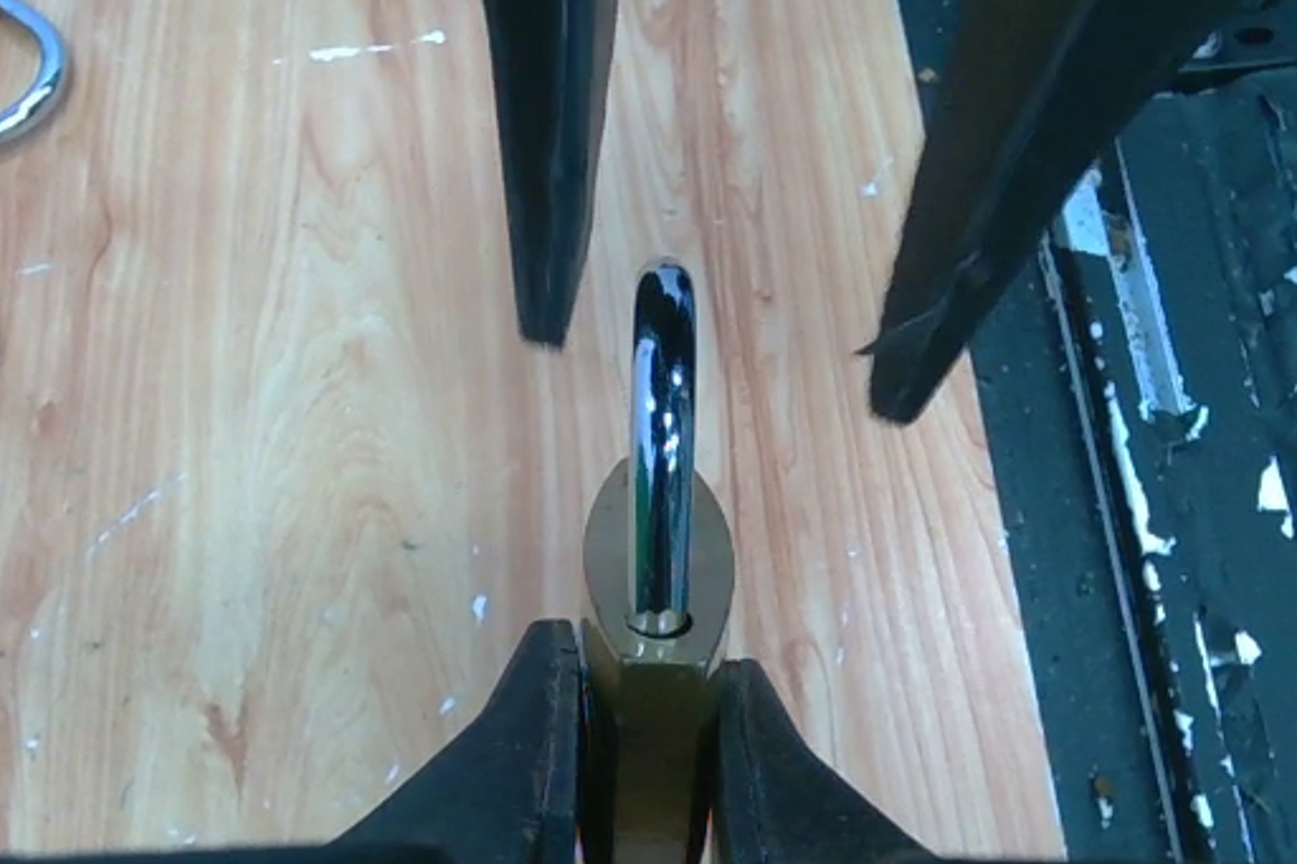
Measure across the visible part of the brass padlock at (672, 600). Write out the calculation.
True span ≈ 1.5 cm
Endpoints: (589, 598), (731, 602)
Span in pixels = √((731 - 589)² + (602 - 598)²) = 142 px
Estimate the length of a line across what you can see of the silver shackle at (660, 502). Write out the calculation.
True span ≈ 3.9 cm
Endpoints: (658, 637), (666, 262)
Span in pixels = √((666 - 658)² + (637 - 262)²) = 375 px
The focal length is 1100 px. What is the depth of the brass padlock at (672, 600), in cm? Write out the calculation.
Depth = focal length × true span / span in pixels = 1100 × 1.5 / 142 = 11.6 cm
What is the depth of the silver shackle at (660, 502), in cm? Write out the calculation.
Depth = focal length × true span / span in pixels = 1100 × 3.9 / 375 = 11.4 cm
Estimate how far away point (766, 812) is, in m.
0.093
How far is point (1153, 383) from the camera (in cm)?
29.4
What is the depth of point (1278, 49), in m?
0.320
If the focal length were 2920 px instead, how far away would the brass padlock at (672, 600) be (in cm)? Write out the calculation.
Depth = focal length × true span / span in pixels = 2920 × 1.5 / 142 = 30.8 cm
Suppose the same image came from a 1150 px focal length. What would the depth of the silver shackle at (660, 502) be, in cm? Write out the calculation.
Depth = focal length × true span / span in pixels = 1150 × 3.9 / 375 = 12.0 cm
